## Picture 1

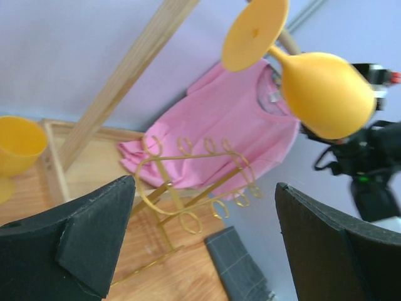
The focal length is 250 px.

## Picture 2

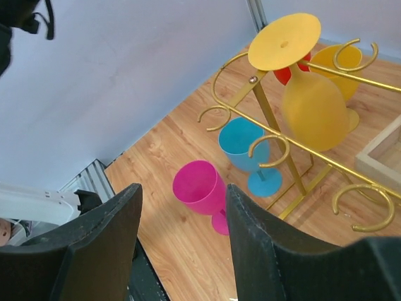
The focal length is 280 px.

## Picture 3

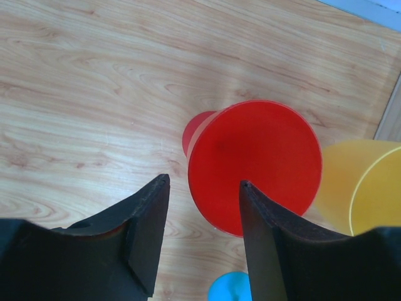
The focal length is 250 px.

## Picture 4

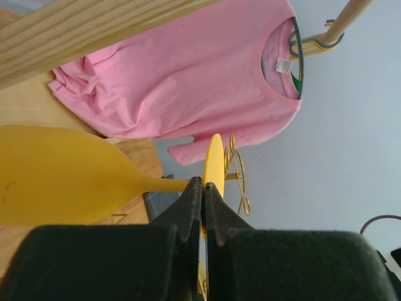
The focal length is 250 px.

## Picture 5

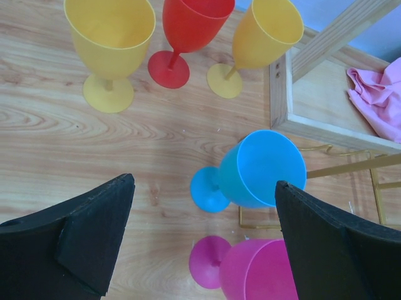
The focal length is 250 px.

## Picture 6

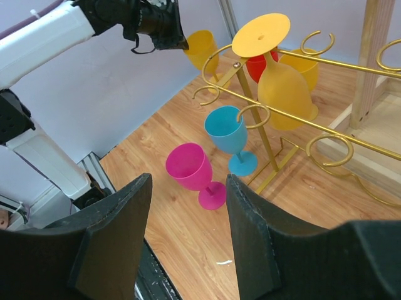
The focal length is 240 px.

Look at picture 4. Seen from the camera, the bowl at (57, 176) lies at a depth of 12.5 centimeters.
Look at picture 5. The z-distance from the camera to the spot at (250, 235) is 40.2 centimeters.
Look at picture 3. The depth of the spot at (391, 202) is 20.8 centimeters.
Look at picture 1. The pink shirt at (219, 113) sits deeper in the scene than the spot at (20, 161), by 43.4 centimeters.
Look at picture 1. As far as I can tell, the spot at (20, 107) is 60.9 centimeters from the camera.
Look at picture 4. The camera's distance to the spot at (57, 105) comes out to 48.2 centimeters.
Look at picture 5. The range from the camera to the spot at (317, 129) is 45.8 centimeters.
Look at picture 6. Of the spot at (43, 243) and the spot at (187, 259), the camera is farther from the spot at (187, 259).
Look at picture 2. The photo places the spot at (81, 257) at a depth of 7.1 centimeters.
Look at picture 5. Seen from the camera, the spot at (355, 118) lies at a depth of 56.9 centimeters.
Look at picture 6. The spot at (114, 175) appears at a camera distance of 77.8 centimeters.
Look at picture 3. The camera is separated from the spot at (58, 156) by 28.8 centimeters.
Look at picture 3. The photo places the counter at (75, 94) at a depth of 27.9 centimeters.
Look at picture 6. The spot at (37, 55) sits 39.1 centimeters from the camera.
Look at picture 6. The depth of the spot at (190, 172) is 53.5 centimeters.
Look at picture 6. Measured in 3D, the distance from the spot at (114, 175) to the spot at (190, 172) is 35.2 centimeters.
